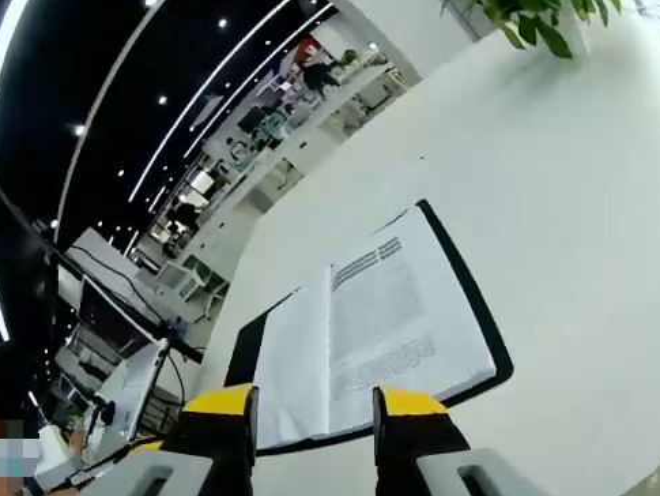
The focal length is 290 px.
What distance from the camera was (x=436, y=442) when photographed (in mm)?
66

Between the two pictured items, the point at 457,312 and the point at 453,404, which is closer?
the point at 453,404

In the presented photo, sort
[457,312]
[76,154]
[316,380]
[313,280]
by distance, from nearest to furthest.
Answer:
[457,312] → [316,380] → [313,280] → [76,154]

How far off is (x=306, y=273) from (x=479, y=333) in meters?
0.400

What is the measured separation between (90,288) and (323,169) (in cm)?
84.2

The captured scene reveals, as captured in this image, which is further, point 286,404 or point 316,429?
point 286,404

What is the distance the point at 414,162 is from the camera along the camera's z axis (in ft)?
1.831

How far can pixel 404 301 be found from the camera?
320 mm

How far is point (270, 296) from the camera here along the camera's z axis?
631mm

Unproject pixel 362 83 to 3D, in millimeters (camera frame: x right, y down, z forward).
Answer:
(309, -1453, 2240)

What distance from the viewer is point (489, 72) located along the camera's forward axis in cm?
57.7

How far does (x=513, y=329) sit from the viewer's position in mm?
214

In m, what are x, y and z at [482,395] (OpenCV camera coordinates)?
(0.132, 0.122, 0.195)

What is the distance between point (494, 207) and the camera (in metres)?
0.322

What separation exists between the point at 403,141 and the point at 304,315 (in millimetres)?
490

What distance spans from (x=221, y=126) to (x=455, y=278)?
656.3 cm

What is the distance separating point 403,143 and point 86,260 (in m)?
4.820

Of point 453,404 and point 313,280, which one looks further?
point 313,280

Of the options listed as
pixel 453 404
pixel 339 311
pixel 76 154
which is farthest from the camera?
pixel 76 154

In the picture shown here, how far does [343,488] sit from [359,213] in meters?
0.487

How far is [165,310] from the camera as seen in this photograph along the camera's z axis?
11.197 feet

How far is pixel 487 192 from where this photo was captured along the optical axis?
34.6cm

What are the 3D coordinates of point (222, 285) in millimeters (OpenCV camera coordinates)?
(-1294, 445, 3276)
